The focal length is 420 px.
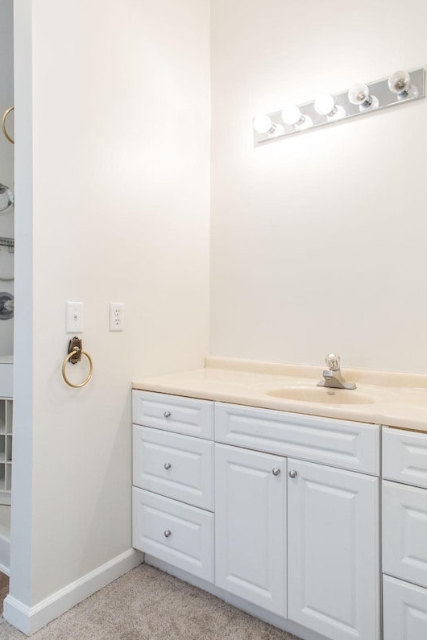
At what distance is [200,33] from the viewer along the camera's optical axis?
213 cm

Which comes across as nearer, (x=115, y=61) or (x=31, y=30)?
(x=31, y=30)

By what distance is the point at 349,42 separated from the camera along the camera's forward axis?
173 centimetres

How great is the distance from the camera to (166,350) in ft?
6.39

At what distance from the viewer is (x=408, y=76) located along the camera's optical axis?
5.07 feet

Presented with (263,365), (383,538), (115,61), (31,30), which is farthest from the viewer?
(263,365)

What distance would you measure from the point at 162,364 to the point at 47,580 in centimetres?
90

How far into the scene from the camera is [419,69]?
60.9 inches

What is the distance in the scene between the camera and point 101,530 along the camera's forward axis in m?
1.63

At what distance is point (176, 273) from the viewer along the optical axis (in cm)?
200

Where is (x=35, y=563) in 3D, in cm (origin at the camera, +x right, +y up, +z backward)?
(-59, -82, -141)

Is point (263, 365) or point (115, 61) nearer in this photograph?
point (115, 61)

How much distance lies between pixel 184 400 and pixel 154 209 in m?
0.86

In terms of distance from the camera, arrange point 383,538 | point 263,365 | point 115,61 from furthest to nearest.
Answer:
1. point 263,365
2. point 115,61
3. point 383,538

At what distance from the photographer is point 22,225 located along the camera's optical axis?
1398 millimetres

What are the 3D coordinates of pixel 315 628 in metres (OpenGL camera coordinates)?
(0.31, -0.93, -1.27)

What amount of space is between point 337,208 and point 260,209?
0.39m

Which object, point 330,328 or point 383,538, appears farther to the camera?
point 330,328

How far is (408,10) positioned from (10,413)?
2.56 m

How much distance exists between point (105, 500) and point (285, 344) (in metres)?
1.01

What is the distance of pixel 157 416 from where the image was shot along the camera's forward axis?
1676 millimetres

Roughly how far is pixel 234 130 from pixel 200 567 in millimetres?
1972

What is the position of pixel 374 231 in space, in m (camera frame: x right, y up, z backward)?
(0.66, 0.36, -1.69)
